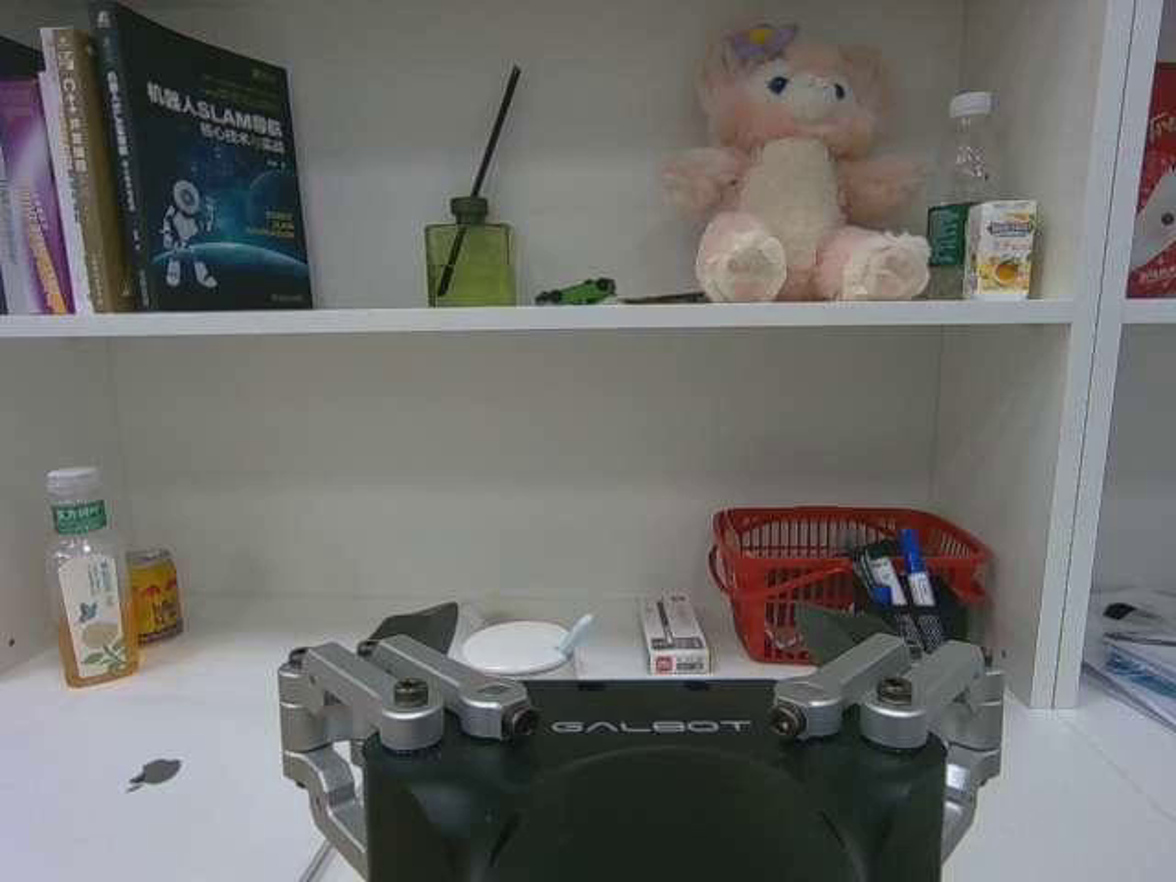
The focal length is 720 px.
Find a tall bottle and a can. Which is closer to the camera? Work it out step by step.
Tall bottle: pixel (83, 559), depth ≈ 65.6 cm
Can: pixel (153, 568), depth ≈ 75.5 cm
Comparison: 65.6 < 75.5
Closer: tall bottle
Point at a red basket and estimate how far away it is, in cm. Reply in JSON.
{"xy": [765, 577], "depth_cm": 66.9}
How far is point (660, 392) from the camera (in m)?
0.818
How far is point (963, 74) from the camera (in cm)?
72.6
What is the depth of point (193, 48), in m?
0.662
